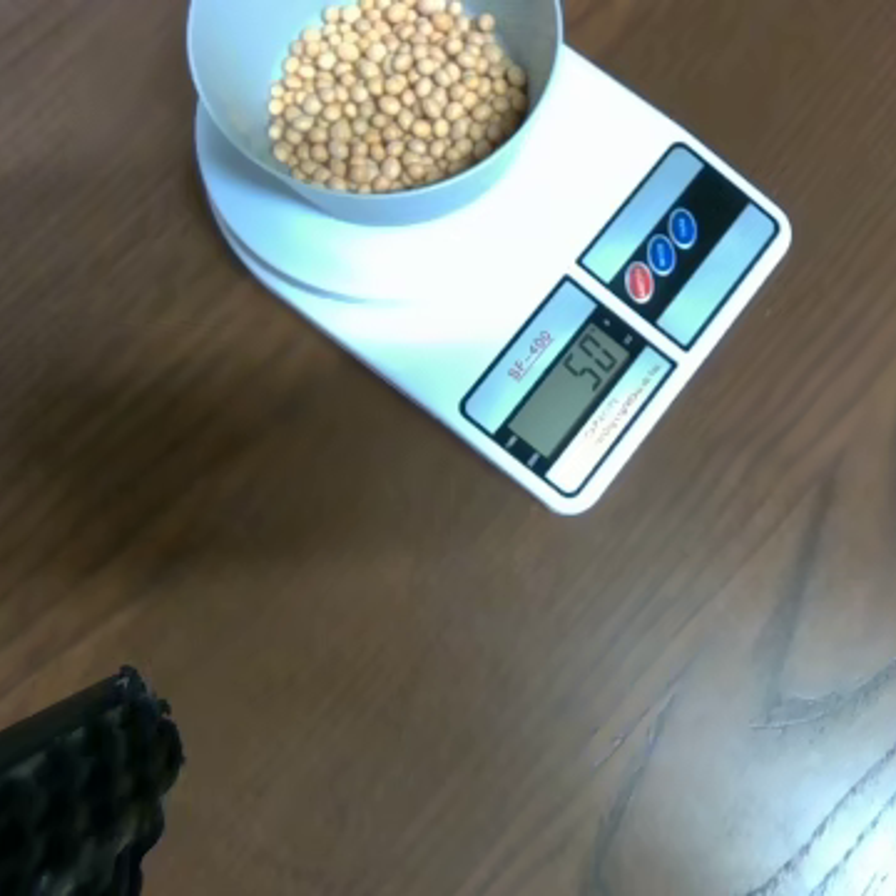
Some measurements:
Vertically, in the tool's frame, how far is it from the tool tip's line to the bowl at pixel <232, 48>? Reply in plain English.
The vertical component of the bowl's offset from the gripper axis, in the wrist image, is 2.9 inches up.
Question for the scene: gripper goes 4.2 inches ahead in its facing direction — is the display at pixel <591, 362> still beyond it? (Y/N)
Y
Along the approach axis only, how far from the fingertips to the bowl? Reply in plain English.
Counting only the direction the gripper points, the bowl is ahead of the jaw tips by 9.0 inches.
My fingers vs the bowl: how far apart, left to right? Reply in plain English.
Relative to the jaws, the side-to-side position of the bowl is 4.3 inches left.
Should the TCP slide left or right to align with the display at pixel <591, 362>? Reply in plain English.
In this image, the display at pixel <591, 362> sits on the gripper's right.
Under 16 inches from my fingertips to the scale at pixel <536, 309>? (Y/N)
Y
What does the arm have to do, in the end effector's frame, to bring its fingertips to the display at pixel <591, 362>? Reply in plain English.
The TCP reaches the display at pixel <591, 362> after a tool-frame translation of 0.5 inches right, 1.3 inches down and 8.7 inches forward.
